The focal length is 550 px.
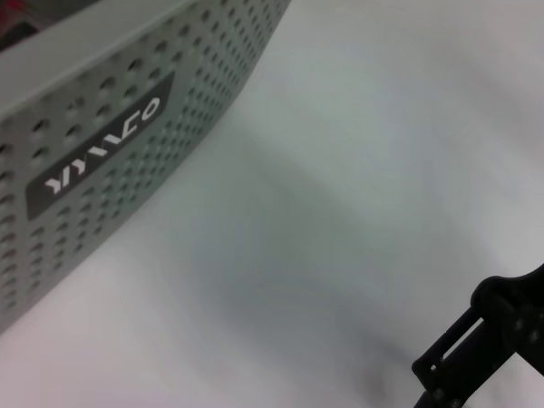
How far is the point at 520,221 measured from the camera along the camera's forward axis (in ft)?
1.229

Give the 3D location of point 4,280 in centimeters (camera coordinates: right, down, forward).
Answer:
(-8.0, 2.3, 16.6)

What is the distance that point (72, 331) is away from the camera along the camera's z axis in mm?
227

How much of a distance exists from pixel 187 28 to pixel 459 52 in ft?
1.165

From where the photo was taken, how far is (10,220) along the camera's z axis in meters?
0.141

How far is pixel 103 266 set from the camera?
0.246 meters

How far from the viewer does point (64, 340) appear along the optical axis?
0.224 meters

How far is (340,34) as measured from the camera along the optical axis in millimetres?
404

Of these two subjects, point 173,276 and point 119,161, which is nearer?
point 119,161

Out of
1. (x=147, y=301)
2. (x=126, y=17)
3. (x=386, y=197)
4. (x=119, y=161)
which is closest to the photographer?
(x=126, y=17)

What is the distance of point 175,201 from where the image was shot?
0.277m

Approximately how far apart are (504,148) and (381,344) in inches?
8.02

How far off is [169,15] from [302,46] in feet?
0.896

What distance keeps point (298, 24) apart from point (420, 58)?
0.336 ft

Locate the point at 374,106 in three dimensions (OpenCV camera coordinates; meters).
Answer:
(0.070, -0.066, 0.377)

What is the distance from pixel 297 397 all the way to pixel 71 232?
0.129 metres

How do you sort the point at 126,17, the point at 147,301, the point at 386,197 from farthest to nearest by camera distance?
the point at 386,197, the point at 147,301, the point at 126,17

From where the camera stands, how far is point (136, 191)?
0.224m

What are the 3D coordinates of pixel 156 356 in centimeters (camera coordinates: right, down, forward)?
(-4.9, 6.5, 23.5)

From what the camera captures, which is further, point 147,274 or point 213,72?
point 147,274

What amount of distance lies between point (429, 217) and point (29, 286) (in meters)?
0.237

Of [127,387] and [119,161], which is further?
[127,387]

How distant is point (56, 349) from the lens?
22.2 cm
